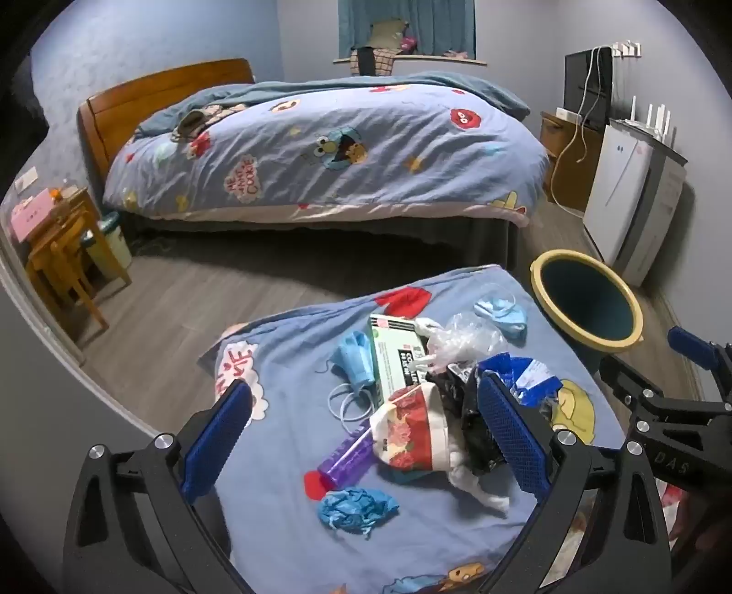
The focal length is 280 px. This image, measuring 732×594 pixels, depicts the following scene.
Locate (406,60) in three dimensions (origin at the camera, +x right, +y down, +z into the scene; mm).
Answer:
(419, -2513, 2109)

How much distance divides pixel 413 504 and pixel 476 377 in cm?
15.1

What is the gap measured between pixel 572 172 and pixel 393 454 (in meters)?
1.589

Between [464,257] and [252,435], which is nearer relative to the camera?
[252,435]

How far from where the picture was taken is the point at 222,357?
38.2cm

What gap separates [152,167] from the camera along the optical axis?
87.0cm

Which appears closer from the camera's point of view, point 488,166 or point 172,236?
point 488,166

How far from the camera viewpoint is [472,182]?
19.61 inches

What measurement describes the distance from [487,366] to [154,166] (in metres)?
1.376

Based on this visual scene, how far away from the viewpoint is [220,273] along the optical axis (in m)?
0.921

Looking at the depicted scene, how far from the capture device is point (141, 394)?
22.59 inches

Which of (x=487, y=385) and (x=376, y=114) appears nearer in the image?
(x=487, y=385)

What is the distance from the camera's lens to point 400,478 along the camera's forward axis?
0.842ft

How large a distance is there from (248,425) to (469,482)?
261mm

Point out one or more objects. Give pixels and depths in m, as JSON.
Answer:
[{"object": "cartoon quilt", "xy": [284, 526], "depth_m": 0.217}]

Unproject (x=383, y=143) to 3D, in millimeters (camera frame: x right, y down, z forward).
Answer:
(42, -379, 596)

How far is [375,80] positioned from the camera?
0.736 metres

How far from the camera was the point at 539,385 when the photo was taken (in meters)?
0.233
